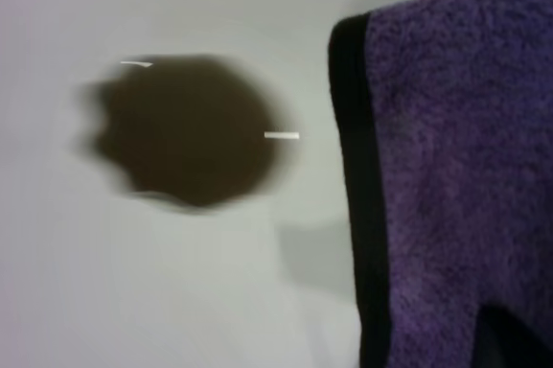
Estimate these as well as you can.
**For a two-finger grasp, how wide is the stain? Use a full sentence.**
The stain is roughly 6.3cm across.

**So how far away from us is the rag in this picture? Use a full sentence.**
In camera coordinates, the rag has a depth of 10.9cm.

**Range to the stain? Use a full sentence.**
The distance between the lens and the stain is 21.5cm.

